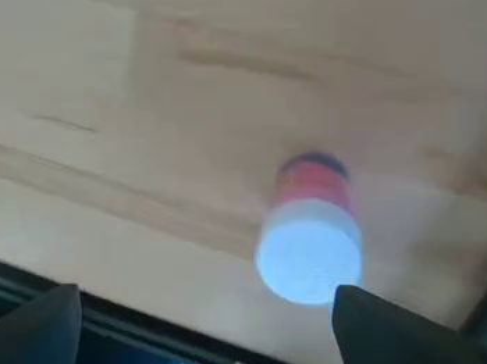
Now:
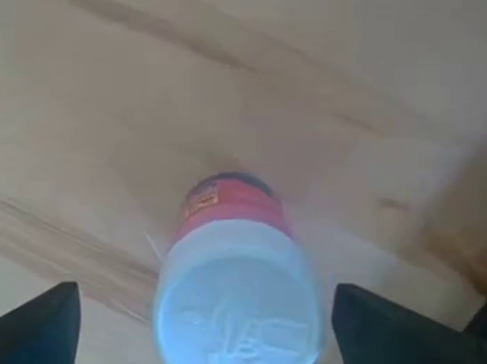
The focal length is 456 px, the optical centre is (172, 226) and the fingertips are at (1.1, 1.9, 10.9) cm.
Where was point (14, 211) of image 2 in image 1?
[160, 200]
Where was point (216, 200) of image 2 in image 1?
[294, 183]
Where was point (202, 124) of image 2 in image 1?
[283, 123]
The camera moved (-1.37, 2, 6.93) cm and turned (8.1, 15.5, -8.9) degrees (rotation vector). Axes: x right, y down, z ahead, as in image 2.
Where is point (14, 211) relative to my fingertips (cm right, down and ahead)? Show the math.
Same point in image 1: (160, 200)
Lens distortion: small
Without the rotation = (160, 200) rotated by (-8.1, -15.5, 8.9) degrees = (32, 253)
Shift in y = 253 - 211 = 42 px
Pixels from centre = 253 - 226 = 27 px
Depth = (focal length * move down - pixels from centre * move ahead) / shift = (456 * 2 - 27 * 6.93) / 42 = (912 - 187.11) / 42 = 724.89 / 42 = 17.3 cm
Right of the camera = (x - centre x) * depth / focal length = (14 - 172) * 17.3 / 456 = -6.0 cm
Down from the camera = (y - centre y) * depth / focal length = (211 - 226) * 17.3 / 456 = -0.6 cm
Offset = (right, down, depth) - fingertips = (-6.0, -0.6, 17.3) - (1.1, 1.9, 10.9) = (-7.1, -2.5, 6.4) cm
Between the fingers? no
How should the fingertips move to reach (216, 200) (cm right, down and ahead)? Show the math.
Same point in image 1: (294, 183)
Lens distortion: small
Without the rotation = (294, 183) rotated by (-8.1, -15.5, 8.9) degrees = (168, 257)
Shift in y = 257 - 200 = 57 px
Pixels from centre = 257 - 226 = 31 px
Depth = (focal length * move down - pixels from centre * move ahead) / shift = (456 * 2 - 31 * 6.93) / 57 = (912 - 214.83) / 57 = 697.17 / 57 = 12.2 cm
Right of the camera = (x - centre x) * depth / focal length = (216 - 172) * 12.2 / 456 = 1.2 cm
Down from the camera = (y - centre y) * depth / focal length = (200 - 226) * 12.2 / 456 = -0.7 cm
Offset = (right, down, depth) - fingertips = (1.2, -0.7, 12.2) - (1.1, 1.9, 10.9) = (0.1, -2.6, 1.3) cm
Between the fingers? no
